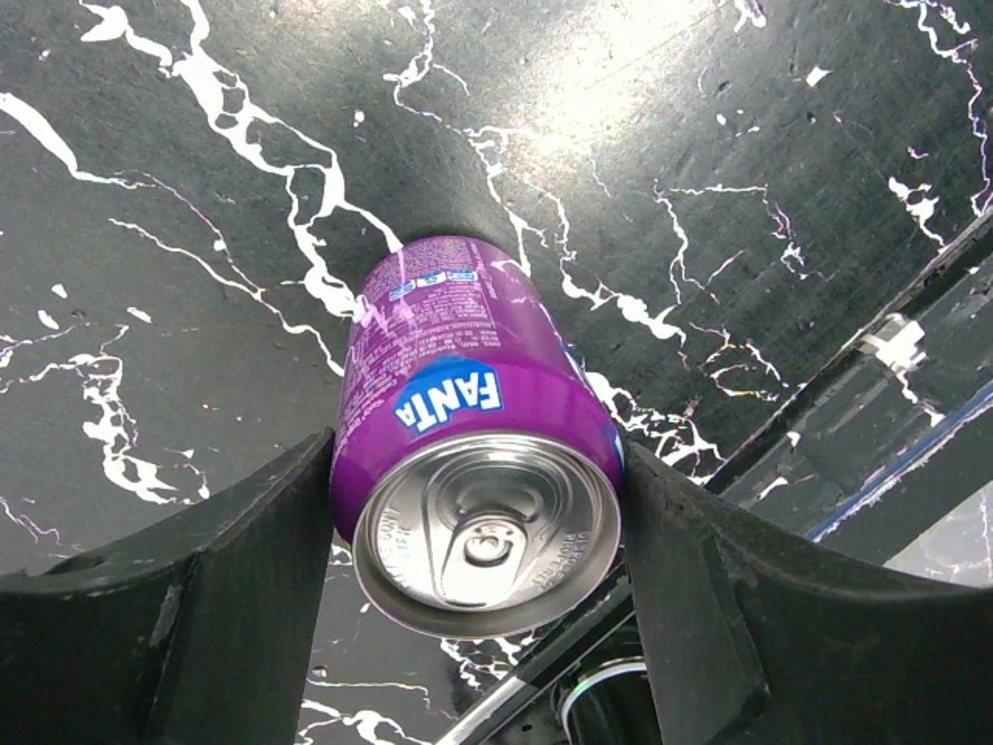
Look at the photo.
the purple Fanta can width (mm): 58
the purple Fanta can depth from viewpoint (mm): 115
